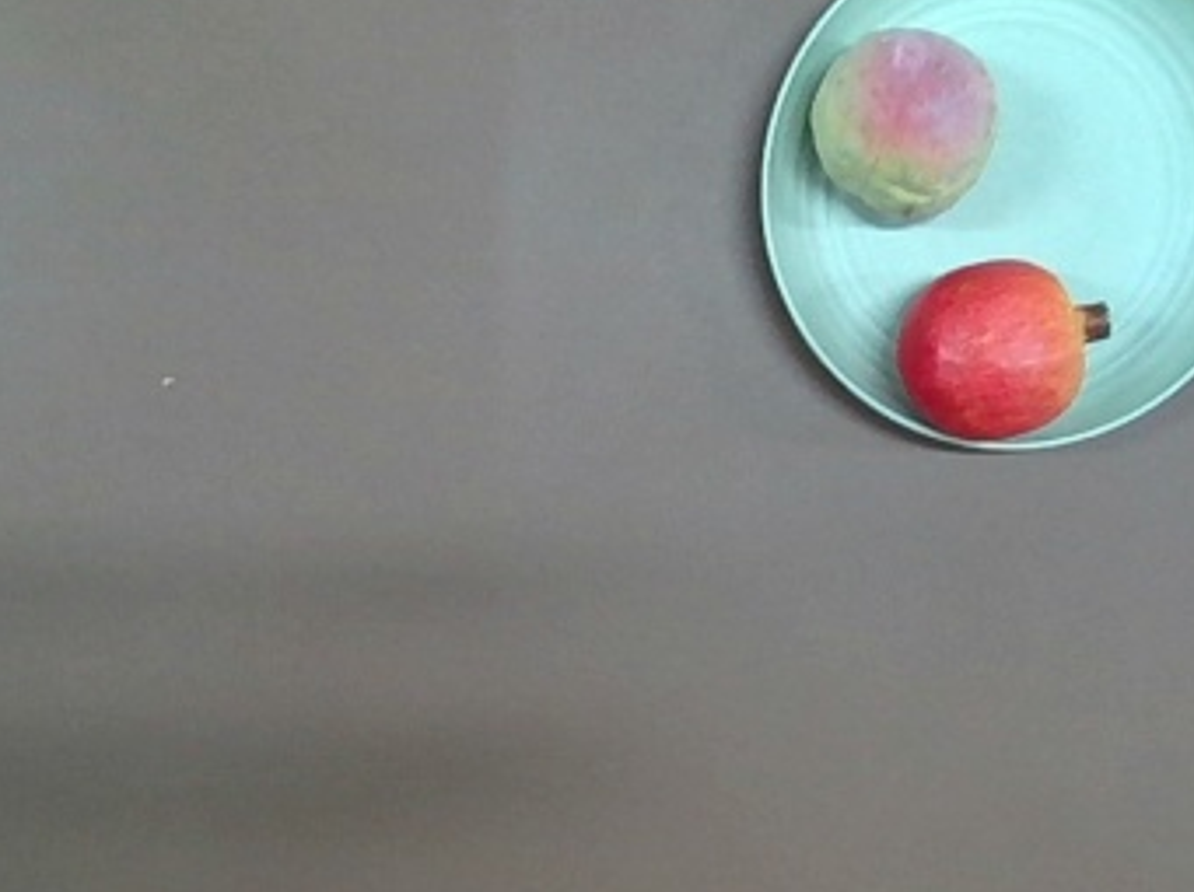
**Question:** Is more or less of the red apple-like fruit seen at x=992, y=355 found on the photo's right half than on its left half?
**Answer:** more

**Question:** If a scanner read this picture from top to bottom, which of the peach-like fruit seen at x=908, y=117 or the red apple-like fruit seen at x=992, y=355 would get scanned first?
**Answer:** the peach-like fruit

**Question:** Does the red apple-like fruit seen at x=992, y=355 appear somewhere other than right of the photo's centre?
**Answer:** no

